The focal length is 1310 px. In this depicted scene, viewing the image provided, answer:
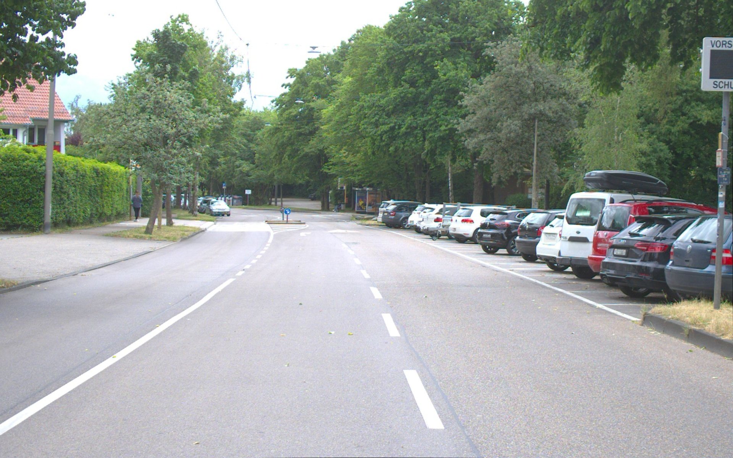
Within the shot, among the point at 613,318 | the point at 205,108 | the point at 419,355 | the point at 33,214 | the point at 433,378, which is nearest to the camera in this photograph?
the point at 433,378

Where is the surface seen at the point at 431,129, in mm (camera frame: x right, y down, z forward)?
(3645, -5086, 70490)

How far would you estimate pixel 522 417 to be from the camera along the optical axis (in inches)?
361

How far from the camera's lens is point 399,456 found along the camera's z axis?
25.3ft

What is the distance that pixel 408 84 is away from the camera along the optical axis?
73.8m

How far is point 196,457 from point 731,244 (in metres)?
11.7

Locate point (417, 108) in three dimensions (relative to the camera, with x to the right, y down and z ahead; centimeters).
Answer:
(294, -630, 7198)

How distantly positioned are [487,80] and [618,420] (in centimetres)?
6049

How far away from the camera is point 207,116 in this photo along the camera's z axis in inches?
2138

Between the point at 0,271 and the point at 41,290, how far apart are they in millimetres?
4214

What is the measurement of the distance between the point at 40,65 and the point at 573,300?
32.8 feet

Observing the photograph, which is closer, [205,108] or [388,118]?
[205,108]

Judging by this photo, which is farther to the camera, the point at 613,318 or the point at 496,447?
the point at 613,318

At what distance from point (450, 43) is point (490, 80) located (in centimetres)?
289

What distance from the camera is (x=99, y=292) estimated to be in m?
21.1

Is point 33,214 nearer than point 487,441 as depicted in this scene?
No

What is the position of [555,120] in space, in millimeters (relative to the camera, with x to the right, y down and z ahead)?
(8647, -4672, 59194)

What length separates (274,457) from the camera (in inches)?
304

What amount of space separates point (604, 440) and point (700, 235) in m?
11.3

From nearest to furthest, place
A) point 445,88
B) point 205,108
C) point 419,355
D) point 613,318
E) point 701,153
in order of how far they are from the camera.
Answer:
point 419,355 → point 613,318 → point 205,108 → point 701,153 → point 445,88

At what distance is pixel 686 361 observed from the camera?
12617 millimetres

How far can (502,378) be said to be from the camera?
439 inches

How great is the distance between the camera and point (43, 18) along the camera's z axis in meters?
22.9
